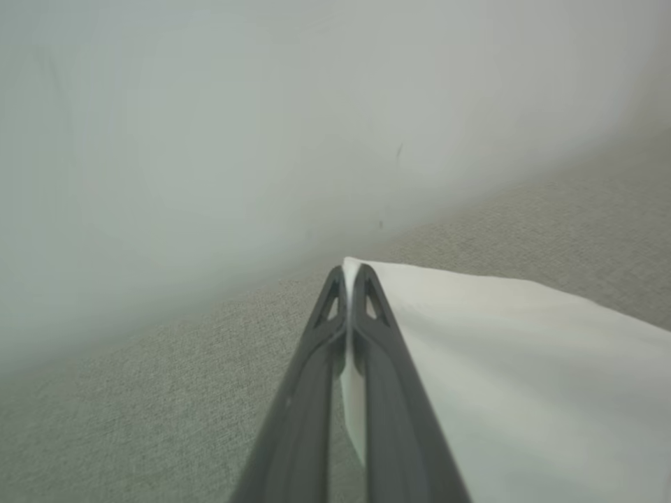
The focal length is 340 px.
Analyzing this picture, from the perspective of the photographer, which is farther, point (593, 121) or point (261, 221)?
point (593, 121)

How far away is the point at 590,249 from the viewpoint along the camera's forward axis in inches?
8.79

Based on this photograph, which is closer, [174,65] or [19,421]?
[19,421]

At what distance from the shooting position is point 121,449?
14.9 cm

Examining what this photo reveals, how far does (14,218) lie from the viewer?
0.843 ft

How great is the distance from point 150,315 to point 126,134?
0.182 meters

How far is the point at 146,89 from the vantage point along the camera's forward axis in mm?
247

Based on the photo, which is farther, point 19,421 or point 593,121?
point 593,121

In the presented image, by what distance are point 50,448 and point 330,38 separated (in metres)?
0.321

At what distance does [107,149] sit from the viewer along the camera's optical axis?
0.258m

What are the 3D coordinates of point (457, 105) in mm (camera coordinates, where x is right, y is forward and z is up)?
(129, 356, 155)

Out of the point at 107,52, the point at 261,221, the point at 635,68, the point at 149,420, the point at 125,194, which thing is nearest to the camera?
the point at 149,420

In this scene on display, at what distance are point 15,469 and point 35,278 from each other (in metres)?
0.192

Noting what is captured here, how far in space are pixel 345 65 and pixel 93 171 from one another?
220mm

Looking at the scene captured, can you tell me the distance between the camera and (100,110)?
9.59 inches

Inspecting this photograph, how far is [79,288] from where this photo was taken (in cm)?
30.5

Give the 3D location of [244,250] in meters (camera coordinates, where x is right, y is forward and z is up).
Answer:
(-0.093, 0.351, 0.001)

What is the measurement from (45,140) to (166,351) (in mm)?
180

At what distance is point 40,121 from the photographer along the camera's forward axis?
233mm

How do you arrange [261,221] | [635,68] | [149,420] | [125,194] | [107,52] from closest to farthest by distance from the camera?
[149,420]
[107,52]
[125,194]
[261,221]
[635,68]

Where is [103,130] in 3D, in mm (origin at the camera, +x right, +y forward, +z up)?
(-170, 250, 89)

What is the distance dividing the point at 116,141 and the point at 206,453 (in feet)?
0.764

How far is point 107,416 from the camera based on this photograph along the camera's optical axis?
16.4 cm
